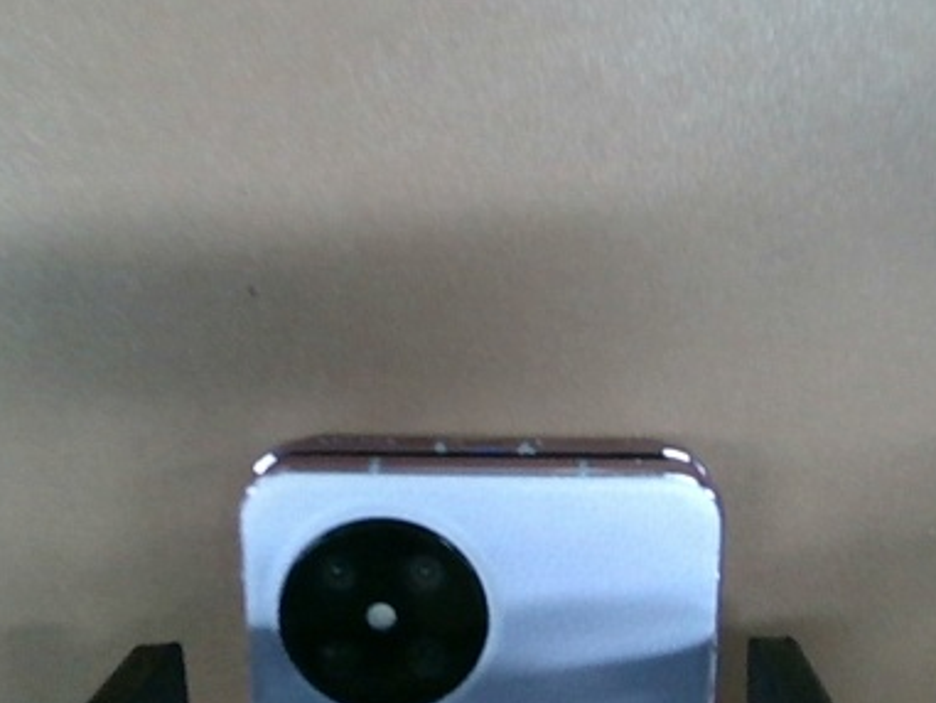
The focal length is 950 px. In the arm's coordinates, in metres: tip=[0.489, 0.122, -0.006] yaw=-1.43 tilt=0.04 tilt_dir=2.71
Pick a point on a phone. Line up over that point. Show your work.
Phone: at (480, 544)
Where the gripper would land: (469, 659)
Gap right in the picture: about 0.004 m
Gap up in the picture: about 0.028 m
Picture right, in the arm's axes = (cos(yaw), sin(yaw)) = (cos(-1.43), sin(-1.43)) = (0.140, -0.990)
Picture up, in the arm's axes = (-sin(yaw), cos(yaw)) = (0.990, 0.140)
Move = gap right * picture right + gap up * picture up = 0.004 * (0.140, -0.990) + 0.028 * (0.990, 0.140) = (0.028, 0.000) m
New position = tip + move = (0.489, 0.122) + (0.028, 0.000) = (0.517, 0.122) m
Distance to move = sqrt(0.028^2 + 0.000^2) = 0.028 m
Lined up already (within 0.02 m)? 0.028 >= 0.02, so no
